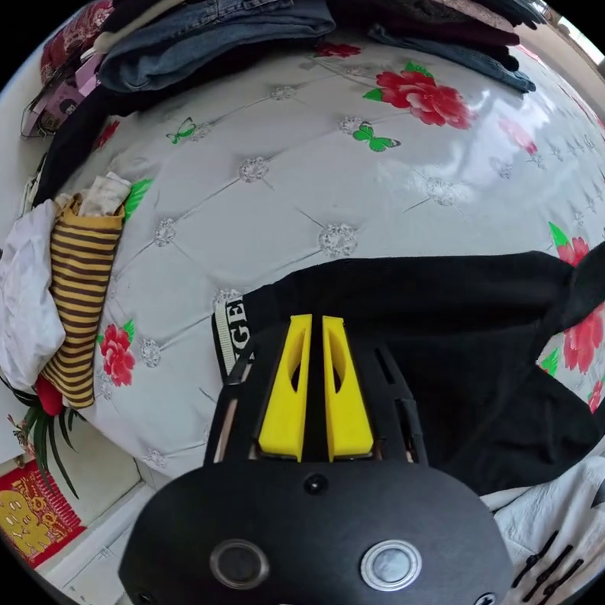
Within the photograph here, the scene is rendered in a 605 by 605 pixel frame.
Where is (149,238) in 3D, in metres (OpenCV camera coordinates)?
(-0.182, -0.078, 0.215)

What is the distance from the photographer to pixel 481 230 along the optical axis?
0.166m

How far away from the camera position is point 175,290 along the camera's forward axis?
0.206 meters

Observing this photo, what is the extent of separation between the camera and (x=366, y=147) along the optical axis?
187 millimetres

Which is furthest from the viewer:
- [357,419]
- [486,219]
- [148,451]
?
[148,451]

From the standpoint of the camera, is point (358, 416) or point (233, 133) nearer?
point (358, 416)

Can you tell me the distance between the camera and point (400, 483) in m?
0.040

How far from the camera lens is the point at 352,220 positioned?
18.5 centimetres

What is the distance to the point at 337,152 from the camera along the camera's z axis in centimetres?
19.1

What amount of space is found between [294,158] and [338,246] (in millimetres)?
109

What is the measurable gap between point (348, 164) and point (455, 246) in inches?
5.23

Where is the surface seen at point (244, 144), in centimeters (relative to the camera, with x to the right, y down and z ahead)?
(-6.9, -17.9, 20.5)

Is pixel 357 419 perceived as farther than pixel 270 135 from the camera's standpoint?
No

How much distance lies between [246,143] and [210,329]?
206mm

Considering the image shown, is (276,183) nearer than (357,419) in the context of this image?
No

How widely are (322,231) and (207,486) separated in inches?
7.48

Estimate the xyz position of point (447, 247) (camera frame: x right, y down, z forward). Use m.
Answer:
(0.135, -0.054, 0.171)

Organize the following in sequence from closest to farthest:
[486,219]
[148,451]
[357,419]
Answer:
[357,419] → [486,219] → [148,451]

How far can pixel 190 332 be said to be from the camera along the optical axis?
0.201 m

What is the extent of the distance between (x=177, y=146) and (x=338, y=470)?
0.357m

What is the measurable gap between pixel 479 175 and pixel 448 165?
0.141 feet

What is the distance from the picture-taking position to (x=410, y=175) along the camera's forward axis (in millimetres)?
180

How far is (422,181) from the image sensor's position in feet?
0.583
